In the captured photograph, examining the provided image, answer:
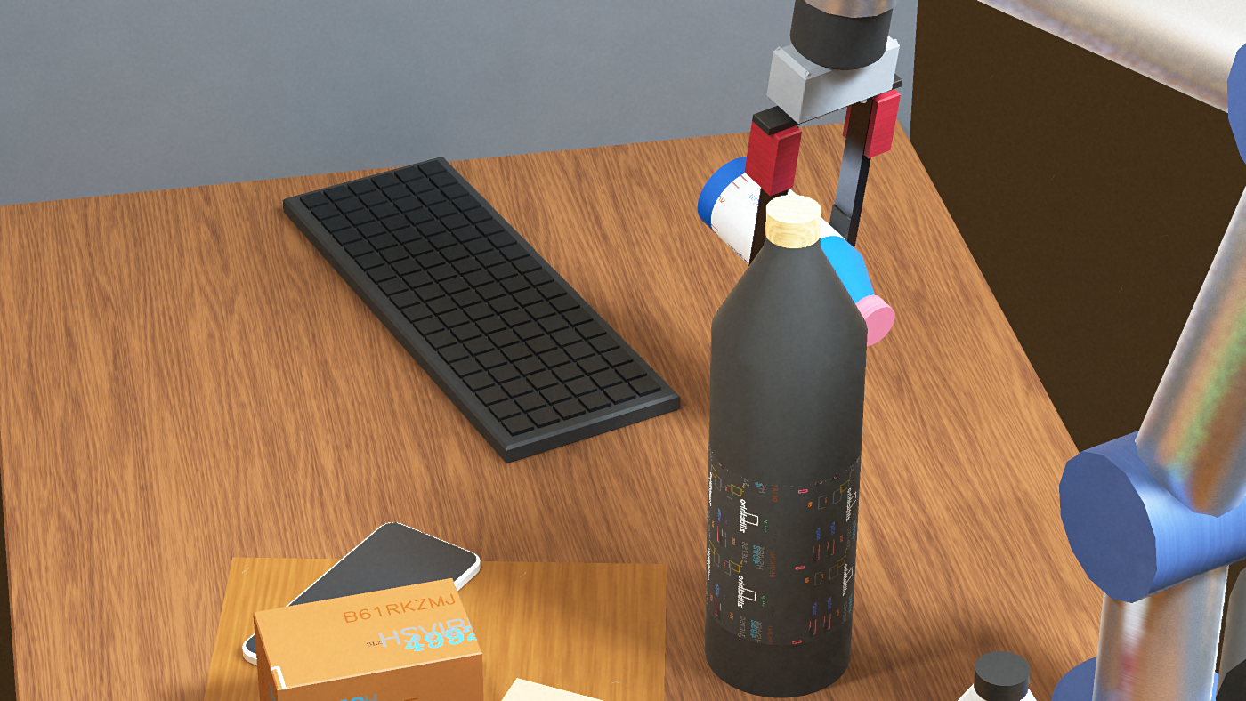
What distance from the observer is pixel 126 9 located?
2.319 metres

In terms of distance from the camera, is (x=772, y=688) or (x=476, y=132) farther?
(x=476, y=132)

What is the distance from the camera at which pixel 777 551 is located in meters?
1.862

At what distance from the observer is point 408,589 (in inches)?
73.99

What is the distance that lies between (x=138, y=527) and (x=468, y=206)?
1.358ft

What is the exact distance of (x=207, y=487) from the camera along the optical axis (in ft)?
6.878

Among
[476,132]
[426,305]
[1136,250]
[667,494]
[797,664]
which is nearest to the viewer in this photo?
[797,664]

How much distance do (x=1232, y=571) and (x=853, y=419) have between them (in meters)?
1.353

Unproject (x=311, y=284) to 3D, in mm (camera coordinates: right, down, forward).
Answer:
(-220, -47, 2298)

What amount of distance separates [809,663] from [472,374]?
379 millimetres

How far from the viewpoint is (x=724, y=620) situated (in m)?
1.909

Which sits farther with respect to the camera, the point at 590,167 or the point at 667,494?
the point at 590,167

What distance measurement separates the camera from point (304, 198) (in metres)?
2.363

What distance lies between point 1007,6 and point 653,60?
2.338 ft

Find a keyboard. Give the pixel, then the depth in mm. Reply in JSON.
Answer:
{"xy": [480, 309], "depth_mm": 2241}

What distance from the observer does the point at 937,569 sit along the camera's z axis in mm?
2026

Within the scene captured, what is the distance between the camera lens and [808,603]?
188.6 cm

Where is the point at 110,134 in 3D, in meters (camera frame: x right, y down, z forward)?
(-0.373, -0.157, 2.372)
